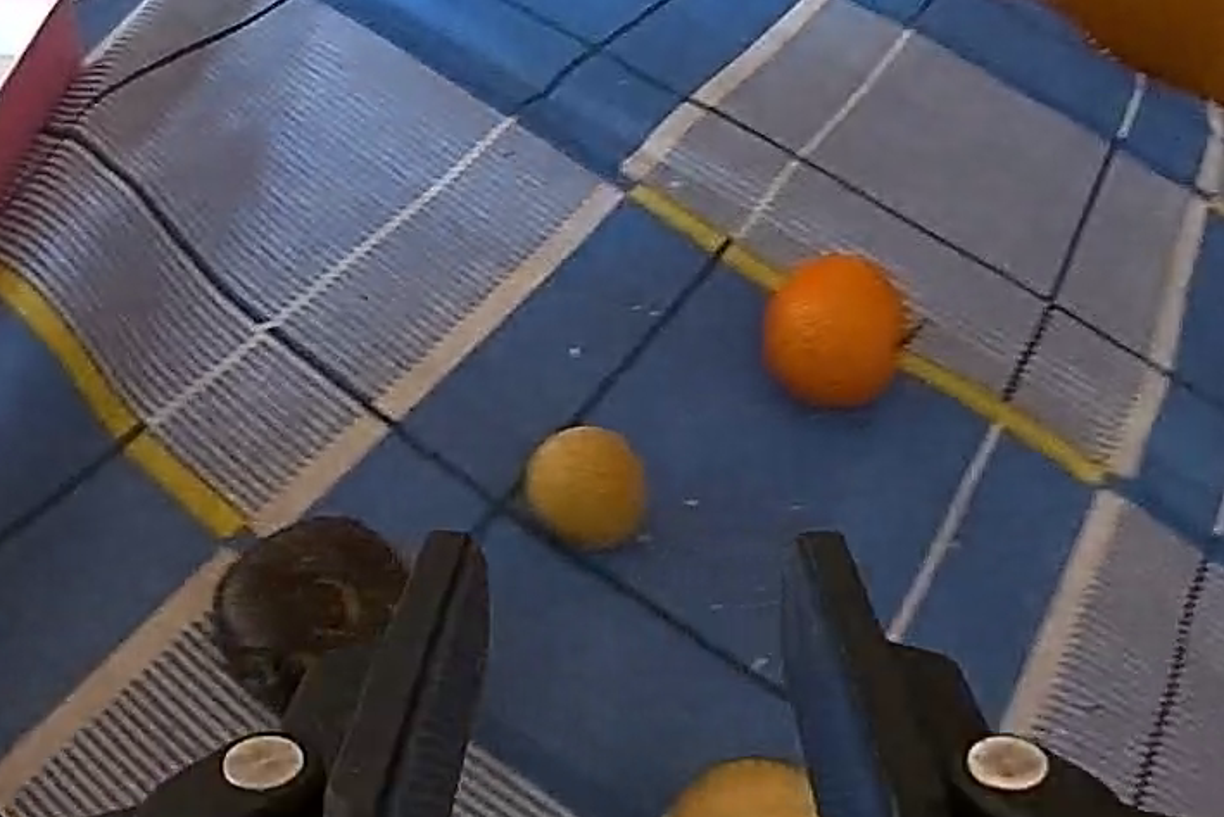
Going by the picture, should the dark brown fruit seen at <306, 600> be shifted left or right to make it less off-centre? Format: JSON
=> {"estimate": "right"}
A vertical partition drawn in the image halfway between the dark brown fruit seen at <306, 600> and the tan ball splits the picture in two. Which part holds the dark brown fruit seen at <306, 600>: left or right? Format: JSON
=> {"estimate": "left"}
